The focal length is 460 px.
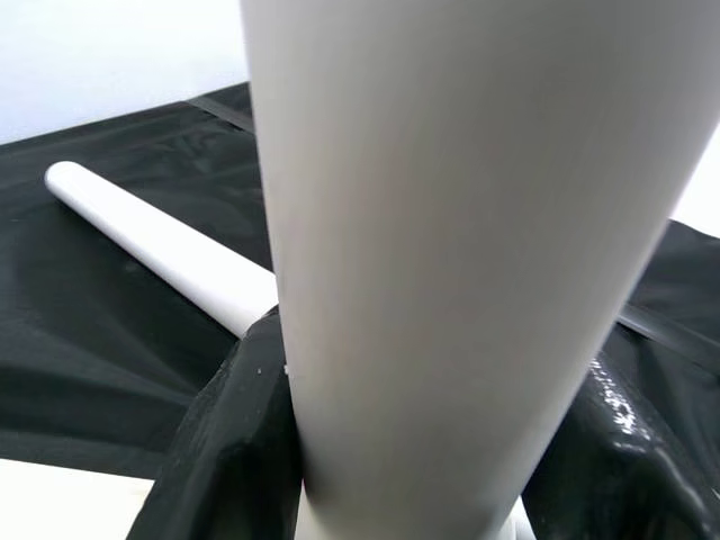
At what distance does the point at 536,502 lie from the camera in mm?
63

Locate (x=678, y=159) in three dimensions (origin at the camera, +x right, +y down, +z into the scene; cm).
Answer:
(3.2, -1.1, 4.5)

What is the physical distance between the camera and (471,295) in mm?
49

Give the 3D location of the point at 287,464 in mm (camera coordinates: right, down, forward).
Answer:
(-10, 27, 61)

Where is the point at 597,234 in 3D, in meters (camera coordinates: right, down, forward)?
(0.025, -0.003, 0.047)

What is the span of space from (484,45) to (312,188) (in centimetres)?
2.2

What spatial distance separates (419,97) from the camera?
0.131 ft

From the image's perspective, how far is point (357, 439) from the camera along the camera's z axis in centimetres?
5.5

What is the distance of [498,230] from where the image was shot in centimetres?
4.5

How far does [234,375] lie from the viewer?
6.3 centimetres

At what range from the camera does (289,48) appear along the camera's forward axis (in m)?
0.044

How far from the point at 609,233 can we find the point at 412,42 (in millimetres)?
28

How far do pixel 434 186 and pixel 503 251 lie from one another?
0.010 meters

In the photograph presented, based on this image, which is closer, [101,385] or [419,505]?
[419,505]

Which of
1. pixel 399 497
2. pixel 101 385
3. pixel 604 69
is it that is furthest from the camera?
pixel 101 385

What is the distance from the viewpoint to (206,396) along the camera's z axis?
6.2 cm

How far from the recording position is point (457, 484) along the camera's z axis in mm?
57

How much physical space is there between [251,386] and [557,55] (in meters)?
0.051

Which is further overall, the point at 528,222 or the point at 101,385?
the point at 101,385

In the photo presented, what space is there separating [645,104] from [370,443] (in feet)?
0.150

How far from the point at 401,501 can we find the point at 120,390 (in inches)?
7.96

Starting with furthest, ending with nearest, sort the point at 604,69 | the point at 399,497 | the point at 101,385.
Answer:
1. the point at 101,385
2. the point at 399,497
3. the point at 604,69
